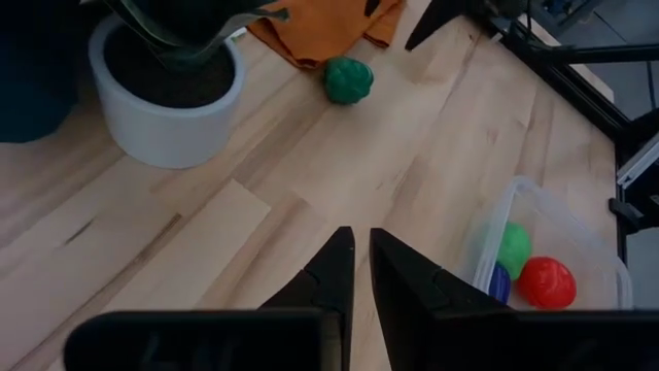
> Give me the depth of the white pot at column 164, row 98. Measure in mm. No need to be exact.
209mm
> the depth at the spot at column 475, row 88 in mm? No need to be exact.
500mm
> What distance separates the spot at column 576, row 105 from the white pot at column 164, row 98 in mm? No need to be exact.
697mm
> The spot at column 399, row 120 is how far from the camera in mm? No need to be exact.
399mm
> Could you estimate how far the spot at column 576, row 105 is from the camera in mm? No need to be exact.
613mm
